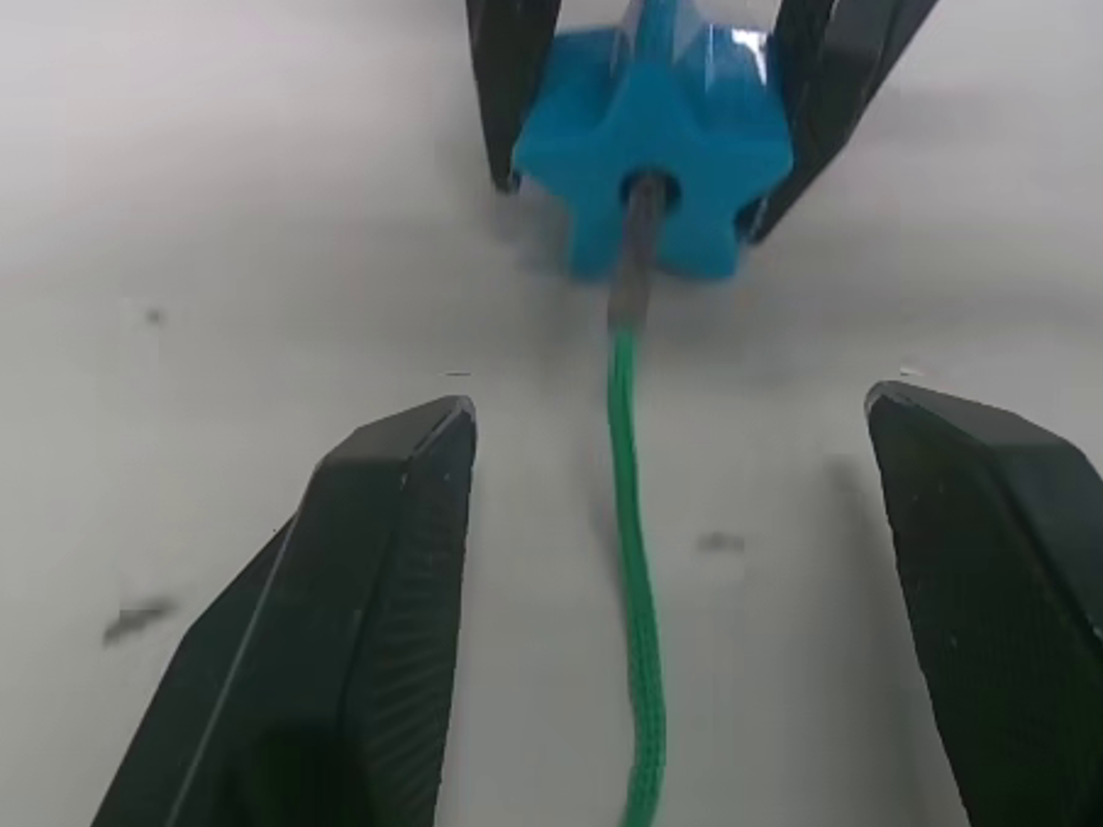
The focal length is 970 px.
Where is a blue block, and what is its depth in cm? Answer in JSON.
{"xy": [672, 93], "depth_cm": 10.9}
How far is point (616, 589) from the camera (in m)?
0.101
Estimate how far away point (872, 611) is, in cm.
10.0
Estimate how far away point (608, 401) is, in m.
0.114
